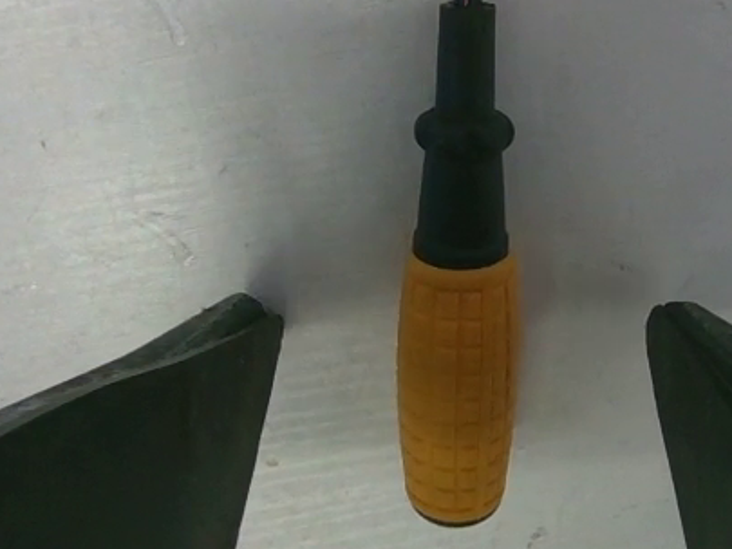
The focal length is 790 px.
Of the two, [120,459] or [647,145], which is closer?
[120,459]

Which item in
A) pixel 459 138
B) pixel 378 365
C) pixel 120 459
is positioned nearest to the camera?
pixel 120 459

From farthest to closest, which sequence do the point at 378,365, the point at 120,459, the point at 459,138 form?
1. the point at 378,365
2. the point at 459,138
3. the point at 120,459

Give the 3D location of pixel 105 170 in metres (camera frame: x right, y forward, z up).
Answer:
(-0.045, 0.143, 0.019)

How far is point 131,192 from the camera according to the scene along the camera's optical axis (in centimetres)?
14.5

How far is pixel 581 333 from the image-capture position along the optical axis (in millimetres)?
155

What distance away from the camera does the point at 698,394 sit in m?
0.11

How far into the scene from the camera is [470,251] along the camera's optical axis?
12.9cm

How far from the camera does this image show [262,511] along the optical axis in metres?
0.18

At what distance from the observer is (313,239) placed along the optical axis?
147 mm

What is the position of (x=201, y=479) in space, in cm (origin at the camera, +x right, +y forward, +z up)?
(-2.2, 11.7, -2.8)

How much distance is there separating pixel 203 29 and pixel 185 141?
0.066 feet

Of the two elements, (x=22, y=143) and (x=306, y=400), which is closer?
(x=22, y=143)

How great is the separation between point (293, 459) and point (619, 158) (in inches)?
3.72

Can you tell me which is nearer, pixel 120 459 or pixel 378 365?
pixel 120 459

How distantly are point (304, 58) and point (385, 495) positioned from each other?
0.10 m

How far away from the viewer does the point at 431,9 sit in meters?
0.12

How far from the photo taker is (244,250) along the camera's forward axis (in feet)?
0.49

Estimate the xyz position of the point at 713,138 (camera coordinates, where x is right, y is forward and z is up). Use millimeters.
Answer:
(62, 131, 24)

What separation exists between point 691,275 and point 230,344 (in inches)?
3.40

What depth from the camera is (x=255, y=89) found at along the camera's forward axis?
0.13 m

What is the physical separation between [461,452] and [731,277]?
0.204ft

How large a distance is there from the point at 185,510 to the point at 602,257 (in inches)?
3.31
